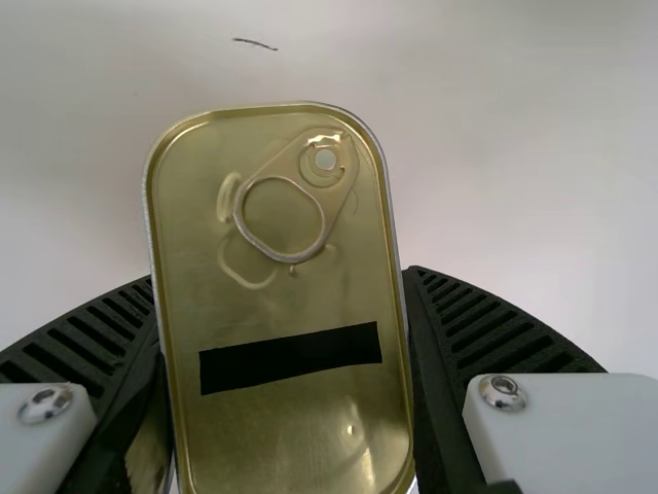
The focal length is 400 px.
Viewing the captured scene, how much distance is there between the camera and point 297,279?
95 millimetres

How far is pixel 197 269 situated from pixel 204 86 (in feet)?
0.468

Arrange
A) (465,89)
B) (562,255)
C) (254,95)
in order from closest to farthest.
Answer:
(254,95) < (465,89) < (562,255)

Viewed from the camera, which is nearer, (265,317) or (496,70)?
(265,317)

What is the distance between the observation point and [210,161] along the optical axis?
9.2cm

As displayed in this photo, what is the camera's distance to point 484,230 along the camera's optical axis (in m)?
0.251

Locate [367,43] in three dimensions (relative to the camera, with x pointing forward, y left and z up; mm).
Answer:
(222, -21, 109)

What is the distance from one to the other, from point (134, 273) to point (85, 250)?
0.024 m

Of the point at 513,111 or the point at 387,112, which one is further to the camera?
the point at 513,111

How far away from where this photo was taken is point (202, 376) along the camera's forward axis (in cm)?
8.9

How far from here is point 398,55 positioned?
0.745ft

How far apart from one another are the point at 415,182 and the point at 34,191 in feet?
0.641

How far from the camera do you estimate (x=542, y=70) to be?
25.3cm

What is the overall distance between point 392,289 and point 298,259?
0.95 inches

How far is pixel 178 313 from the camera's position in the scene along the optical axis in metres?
0.089

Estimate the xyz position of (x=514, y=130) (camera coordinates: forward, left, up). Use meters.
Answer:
(0.251, -0.117, 0.069)

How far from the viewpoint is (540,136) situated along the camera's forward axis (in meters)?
0.256

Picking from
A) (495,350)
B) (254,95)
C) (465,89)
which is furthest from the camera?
(465,89)

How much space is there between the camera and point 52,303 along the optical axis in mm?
190

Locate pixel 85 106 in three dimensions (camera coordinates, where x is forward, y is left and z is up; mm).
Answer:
(188, 115, 63)

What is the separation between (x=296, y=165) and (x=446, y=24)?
0.628 ft

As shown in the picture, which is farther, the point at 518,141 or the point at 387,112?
the point at 518,141

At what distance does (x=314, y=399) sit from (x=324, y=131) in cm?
6.4
